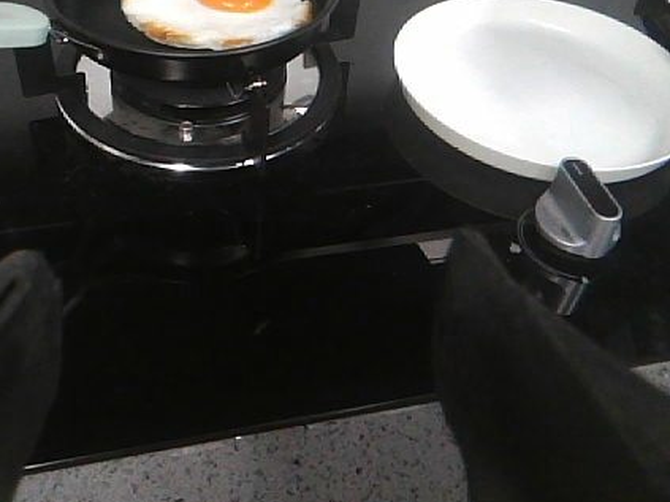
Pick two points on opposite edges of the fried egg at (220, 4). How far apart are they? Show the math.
Physical size ≈ 10.6 cm
Edges: (122, 4), (311, 4)
Size in the image = 311 - 122 = 189 px
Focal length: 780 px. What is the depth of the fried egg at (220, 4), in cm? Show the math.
Distance = focal length * physical size / size in the image = 780 * 10.6 / 189 = 43.7 cm
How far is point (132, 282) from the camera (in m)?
0.372
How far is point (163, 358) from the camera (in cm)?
34.2
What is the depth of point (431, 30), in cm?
53.1
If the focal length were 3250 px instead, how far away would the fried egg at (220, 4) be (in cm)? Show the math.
Distance = focal length * physical size / size in the image = 3250 * 10.6 / 189 = 182.3 cm
